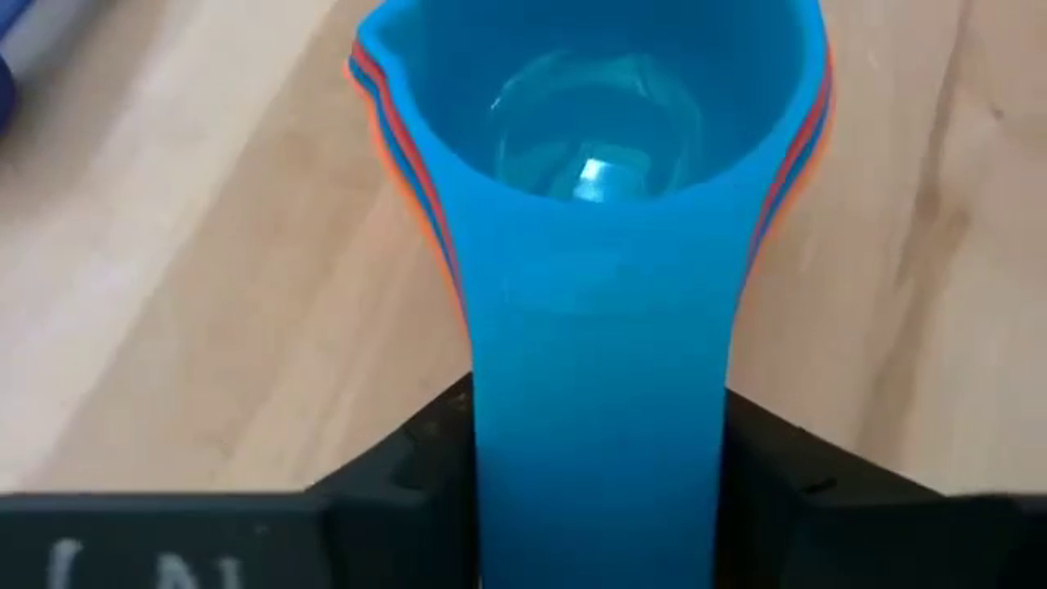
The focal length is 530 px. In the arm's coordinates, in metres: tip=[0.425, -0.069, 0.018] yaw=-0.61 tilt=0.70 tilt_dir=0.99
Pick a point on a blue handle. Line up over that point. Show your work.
Blue handle: at (597, 442)
Where the gripper would land: (576, 392)
Gap right in the image: about 0.001 m
Gap up in the image: about -0.013 m
Image right, in the arm's axes = (cos(yaw), sin(yaw)) = (cos(-0.61), sin(-0.61)) = (0.820, -0.573)
Image up, in the arm's axes = (-sin(yaw), cos(yaw)) = (0.573, 0.820)
Move = gap right * image right + gap up * image up = 0.001 * (0.820, -0.573) + (-0.013) * (0.573, 0.820) = (-0.007, -0.011) m
New position = tip + move = (0.425, -0.069) + (-0.007, -0.011) = (0.418, -0.080) m
Length of the move = sqrt((-0.007)^2 + (-0.011)^2) = 0.013 m
Lined up already (within 0.02 m)? 0.013 < 0.02, so yes
